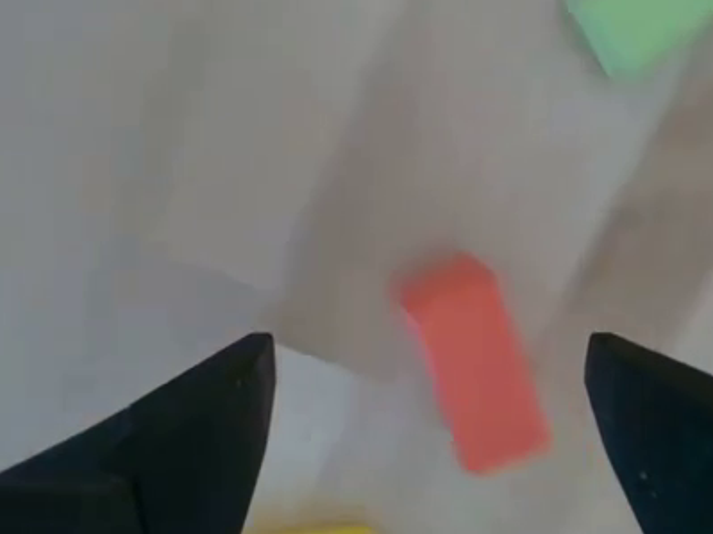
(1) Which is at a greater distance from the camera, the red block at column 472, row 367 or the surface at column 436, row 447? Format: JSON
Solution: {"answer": "surface at column 436, row 447"}
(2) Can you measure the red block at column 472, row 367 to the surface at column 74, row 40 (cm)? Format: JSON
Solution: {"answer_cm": 15.5}
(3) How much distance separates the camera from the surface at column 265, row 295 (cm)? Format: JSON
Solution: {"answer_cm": 19.7}
